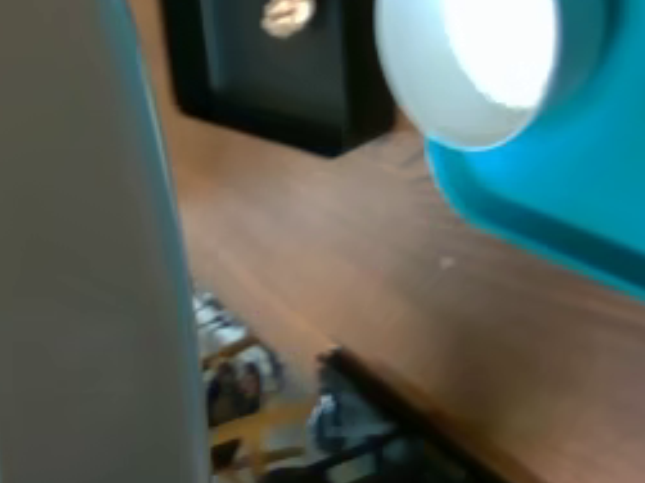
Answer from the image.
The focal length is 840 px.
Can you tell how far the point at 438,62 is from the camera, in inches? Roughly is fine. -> 19 inches
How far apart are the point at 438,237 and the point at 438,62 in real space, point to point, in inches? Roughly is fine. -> 5 inches
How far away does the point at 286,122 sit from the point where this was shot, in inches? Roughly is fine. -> 26 inches
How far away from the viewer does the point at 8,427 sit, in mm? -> 65 millimeters
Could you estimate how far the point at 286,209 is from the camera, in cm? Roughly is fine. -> 72 centimeters
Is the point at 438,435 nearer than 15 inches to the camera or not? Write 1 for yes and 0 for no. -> 0
